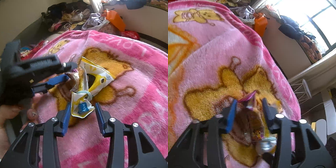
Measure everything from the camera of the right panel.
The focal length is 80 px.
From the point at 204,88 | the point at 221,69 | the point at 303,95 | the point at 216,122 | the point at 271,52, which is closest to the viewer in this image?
the point at 216,122

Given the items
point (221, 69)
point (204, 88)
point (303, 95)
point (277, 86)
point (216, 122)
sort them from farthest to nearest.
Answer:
point (303, 95) > point (277, 86) > point (221, 69) > point (204, 88) > point (216, 122)

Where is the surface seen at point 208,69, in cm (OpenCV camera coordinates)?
(-6.7, -2.2, 10.8)

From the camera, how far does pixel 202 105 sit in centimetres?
8.6

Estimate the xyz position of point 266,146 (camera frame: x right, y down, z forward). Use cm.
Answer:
(2.7, 10.7, 10.3)

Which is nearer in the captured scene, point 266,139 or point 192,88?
point 192,88

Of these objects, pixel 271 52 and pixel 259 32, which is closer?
pixel 259 32

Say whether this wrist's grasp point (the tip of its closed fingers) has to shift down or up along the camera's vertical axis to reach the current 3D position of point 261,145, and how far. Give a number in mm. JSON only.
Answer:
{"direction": "down", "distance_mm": 71}

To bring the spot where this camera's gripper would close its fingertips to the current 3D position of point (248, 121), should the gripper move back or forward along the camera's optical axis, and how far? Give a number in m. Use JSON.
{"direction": "back", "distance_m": 0.021}

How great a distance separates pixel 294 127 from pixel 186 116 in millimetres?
121

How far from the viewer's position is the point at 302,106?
1277 millimetres

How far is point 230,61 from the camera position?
0.150 m

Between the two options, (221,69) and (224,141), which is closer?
(224,141)

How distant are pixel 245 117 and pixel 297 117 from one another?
0.230m

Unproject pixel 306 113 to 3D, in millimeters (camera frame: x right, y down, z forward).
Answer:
(866, 477, 984)

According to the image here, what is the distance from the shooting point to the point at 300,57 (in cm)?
109.7

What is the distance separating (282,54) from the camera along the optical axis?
1280 mm

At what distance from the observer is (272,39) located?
1246 millimetres

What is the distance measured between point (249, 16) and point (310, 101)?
1765 millimetres

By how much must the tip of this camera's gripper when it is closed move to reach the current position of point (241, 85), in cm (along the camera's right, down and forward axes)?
(-1.4, -2.9, 1.9)

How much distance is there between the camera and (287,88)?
0.264m

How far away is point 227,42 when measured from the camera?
6.16 inches

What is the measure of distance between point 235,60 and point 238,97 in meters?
0.079

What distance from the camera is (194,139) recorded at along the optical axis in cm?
4.1

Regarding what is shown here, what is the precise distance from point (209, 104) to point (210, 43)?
104 millimetres

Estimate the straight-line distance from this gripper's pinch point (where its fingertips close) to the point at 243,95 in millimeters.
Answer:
18

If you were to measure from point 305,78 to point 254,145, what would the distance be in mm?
1298
